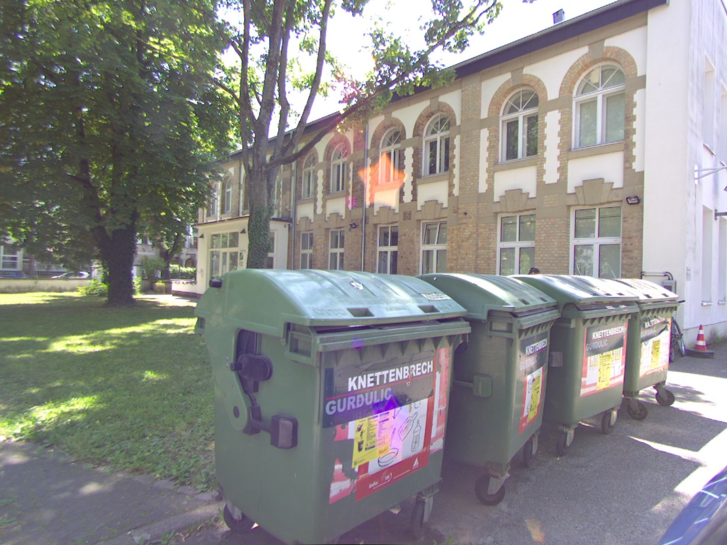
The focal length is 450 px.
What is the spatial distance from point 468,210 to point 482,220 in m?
0.56

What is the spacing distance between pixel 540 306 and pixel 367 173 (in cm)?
1445

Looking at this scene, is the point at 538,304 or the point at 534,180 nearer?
the point at 538,304

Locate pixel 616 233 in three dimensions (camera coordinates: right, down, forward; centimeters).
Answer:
(632, -95, 1146)

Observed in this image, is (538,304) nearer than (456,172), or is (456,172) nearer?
(538,304)

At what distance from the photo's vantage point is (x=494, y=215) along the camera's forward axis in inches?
519

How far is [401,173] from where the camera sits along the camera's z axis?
51.9ft

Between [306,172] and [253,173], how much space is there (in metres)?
9.14

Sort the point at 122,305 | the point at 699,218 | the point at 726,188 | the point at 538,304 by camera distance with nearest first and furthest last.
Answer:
the point at 538,304 → the point at 699,218 → the point at 726,188 → the point at 122,305

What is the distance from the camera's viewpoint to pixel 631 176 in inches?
418

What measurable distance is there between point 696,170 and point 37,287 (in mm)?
29031

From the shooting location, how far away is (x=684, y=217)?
9.76m

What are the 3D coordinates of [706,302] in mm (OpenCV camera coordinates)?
(8051, 680, 10837)

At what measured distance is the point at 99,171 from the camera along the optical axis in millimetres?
19001

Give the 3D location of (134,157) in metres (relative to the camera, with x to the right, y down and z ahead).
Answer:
(-6.98, -3.36, 13.51)

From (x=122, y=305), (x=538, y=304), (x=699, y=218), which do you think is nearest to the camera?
(x=538, y=304)

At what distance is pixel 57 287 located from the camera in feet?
83.0

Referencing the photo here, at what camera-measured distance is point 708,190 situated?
10.9 meters

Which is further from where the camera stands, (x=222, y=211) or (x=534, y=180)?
(x=222, y=211)

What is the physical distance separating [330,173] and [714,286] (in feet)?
44.0

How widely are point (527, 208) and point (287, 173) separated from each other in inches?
469

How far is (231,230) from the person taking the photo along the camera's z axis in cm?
2092

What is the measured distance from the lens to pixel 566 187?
11713mm
